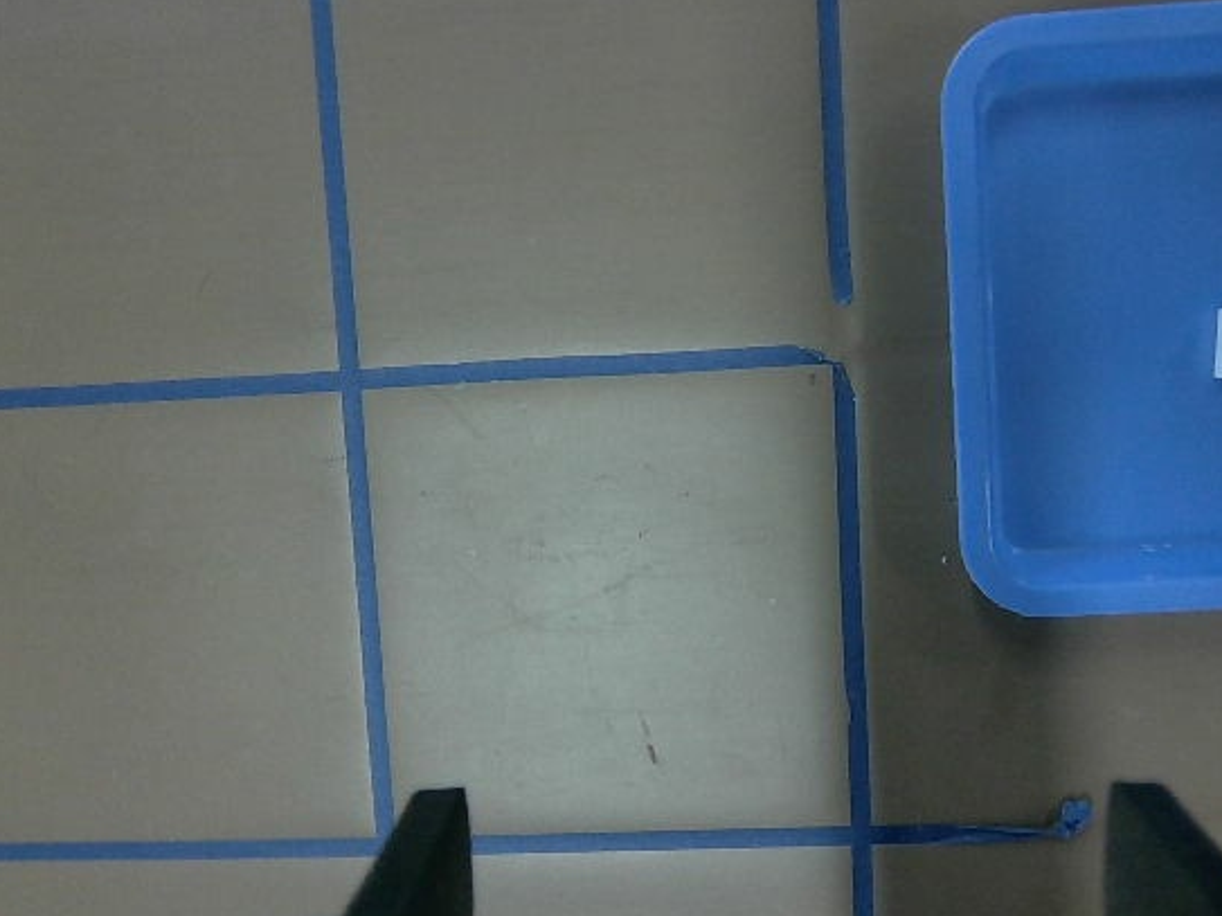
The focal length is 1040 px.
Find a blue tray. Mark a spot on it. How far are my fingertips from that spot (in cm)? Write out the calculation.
Where the fingertips would meet: at (793, 796), depth ≈ 16.0 cm
Blue tray: at (1160, 165), depth ≈ 48.3 cm
Forward = object depth − fingertip depth = 48.3 − 16.0 = 32.3 cm
Right of the fingertips ≈ 19.4 cm
Down from the fingertips ≈ -17.5 cm
Total distance = √(forward² + right² + down²) = √(32.3² + 19.4² + (-17.5)²) = 41.5 cm
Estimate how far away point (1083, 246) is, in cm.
48.9
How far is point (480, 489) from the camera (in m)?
0.52
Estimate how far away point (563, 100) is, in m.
0.50
